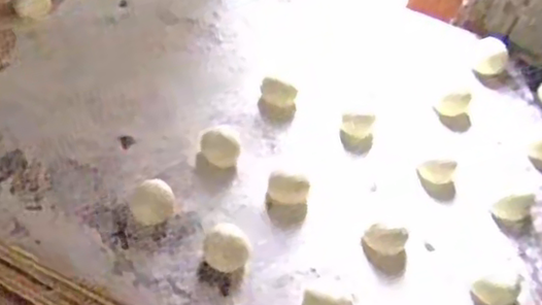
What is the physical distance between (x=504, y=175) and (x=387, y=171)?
3.92 inches

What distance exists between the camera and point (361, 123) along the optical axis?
0.599m

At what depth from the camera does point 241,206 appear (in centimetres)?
52.4

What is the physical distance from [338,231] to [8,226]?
25.0cm

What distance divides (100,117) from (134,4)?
152 millimetres

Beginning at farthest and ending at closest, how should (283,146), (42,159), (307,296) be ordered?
(283,146) → (42,159) → (307,296)

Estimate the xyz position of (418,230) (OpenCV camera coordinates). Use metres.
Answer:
(0.113, 0.061, 0.540)

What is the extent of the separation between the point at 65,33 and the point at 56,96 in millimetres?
82

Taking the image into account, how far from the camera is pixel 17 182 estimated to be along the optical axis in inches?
19.56

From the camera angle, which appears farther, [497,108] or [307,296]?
[497,108]

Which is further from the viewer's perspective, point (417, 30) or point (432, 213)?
point (417, 30)

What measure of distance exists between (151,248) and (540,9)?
445 mm

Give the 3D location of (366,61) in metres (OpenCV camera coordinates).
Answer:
(0.089, -0.086, 0.669)

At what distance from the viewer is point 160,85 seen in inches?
23.42

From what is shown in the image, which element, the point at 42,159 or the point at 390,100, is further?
the point at 390,100

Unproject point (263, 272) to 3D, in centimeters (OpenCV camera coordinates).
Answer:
(-0.6, 8.7, 48.8)

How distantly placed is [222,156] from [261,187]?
4.1 cm

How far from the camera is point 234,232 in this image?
1.596 ft

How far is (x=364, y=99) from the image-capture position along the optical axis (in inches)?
24.48

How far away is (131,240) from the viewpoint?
486 millimetres

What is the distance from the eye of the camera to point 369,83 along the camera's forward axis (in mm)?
642

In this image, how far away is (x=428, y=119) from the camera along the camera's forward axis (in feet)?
2.061

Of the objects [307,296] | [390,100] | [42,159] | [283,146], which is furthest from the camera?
[390,100]
